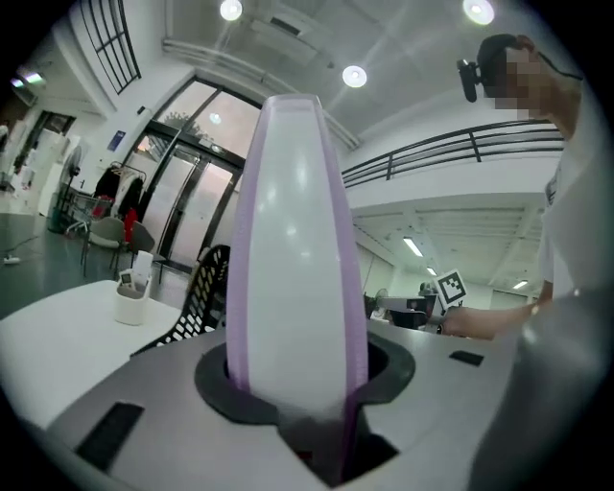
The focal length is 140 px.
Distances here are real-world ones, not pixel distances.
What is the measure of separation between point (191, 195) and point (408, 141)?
15.116 feet

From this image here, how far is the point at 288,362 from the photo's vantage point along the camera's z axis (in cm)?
6.1

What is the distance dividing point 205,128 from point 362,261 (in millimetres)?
5901

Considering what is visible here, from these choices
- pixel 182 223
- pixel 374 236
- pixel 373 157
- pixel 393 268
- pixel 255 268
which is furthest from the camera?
pixel 393 268

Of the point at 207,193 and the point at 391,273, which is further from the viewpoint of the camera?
the point at 391,273

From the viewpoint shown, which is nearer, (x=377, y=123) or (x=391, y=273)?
(x=377, y=123)

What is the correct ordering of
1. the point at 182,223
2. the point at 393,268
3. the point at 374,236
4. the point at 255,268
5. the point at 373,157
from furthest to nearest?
1. the point at 393,268
2. the point at 374,236
3. the point at 373,157
4. the point at 182,223
5. the point at 255,268

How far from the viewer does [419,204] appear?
1702mm

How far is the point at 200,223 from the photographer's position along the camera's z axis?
8.646 ft

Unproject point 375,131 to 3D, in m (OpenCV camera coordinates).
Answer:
(1.995, -3.113, 3.089)

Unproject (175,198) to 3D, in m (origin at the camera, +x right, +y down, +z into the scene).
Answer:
(-2.603, -0.960, 2.318)

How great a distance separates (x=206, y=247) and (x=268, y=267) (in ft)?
10.809

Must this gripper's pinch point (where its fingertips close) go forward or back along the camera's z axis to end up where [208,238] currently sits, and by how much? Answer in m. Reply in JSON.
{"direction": "forward", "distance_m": 2.637}

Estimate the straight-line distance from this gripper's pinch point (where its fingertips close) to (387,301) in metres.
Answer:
0.255

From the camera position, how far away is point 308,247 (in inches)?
2.85

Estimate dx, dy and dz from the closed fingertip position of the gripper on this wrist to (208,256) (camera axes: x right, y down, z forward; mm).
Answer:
(-229, -28, 196)

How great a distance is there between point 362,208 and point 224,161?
3062mm

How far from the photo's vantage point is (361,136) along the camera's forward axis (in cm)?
345.3

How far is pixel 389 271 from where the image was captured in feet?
18.760

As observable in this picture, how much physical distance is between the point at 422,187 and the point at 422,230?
1.338 m

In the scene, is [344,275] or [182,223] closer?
[344,275]

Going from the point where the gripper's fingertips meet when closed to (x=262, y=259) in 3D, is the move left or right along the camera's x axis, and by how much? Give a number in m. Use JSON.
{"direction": "left", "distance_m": 0.028}

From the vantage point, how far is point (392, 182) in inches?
80.12

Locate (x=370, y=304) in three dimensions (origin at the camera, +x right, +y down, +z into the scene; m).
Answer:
(1.993, 1.717, 3.817)

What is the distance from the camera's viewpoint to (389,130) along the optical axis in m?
2.698

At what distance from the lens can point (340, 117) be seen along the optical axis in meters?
3.168

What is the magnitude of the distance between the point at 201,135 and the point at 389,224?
4867mm
